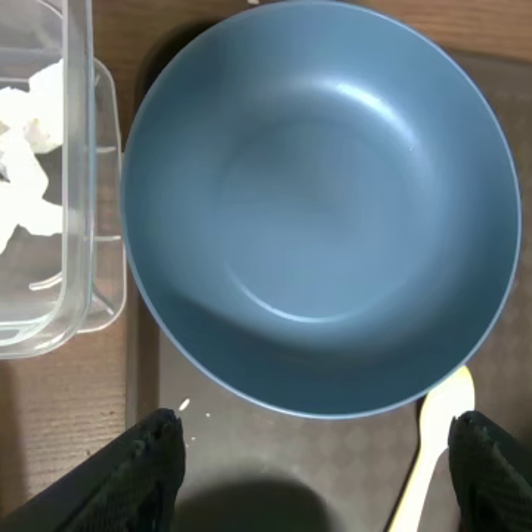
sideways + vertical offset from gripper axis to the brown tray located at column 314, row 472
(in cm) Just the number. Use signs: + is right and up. -0.1, -14.8
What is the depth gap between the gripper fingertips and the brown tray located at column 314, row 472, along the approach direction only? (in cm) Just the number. 11.9
